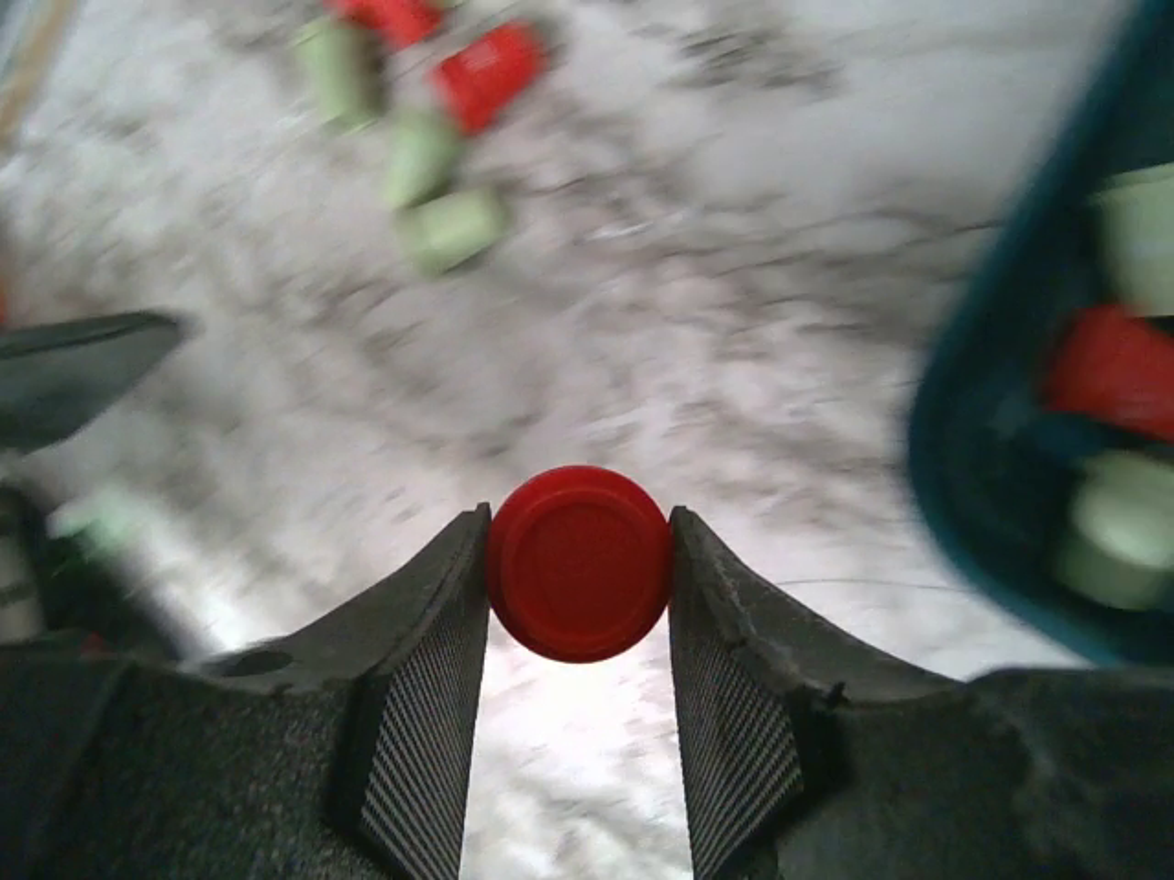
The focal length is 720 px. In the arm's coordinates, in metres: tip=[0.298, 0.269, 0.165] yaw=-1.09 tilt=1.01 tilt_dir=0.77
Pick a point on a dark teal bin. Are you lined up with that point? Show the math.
Dark teal bin: at (993, 462)
Going straight down, the gripper lands at: (563, 531)
Gap right in the image ≈ 0.092 m
Gap up in the image ≈ 0.018 m
Image right, in the arm's axes = (cos(yaw), sin(yaw)) = (cos(-1.09), sin(-1.09)) = (0.462, -0.887)
Image up, in the arm's axes = (-sin(yaw), cos(yaw)) = (0.887, 0.462)
Move = gap right * image right + gap up * image up = 0.092 * (0.462, -0.887) + 0.018 * (0.887, 0.462) = (0.058, -0.073) m
Goal = tip + move = (0.298, 0.269) + (0.058, -0.073) = (0.356, 0.196) m
Distance to move = sqrt(0.058^2 + (-0.073)^2) = 0.093 m
Lined up (within 0.02 m)? 0.093 >= 0.02, so no
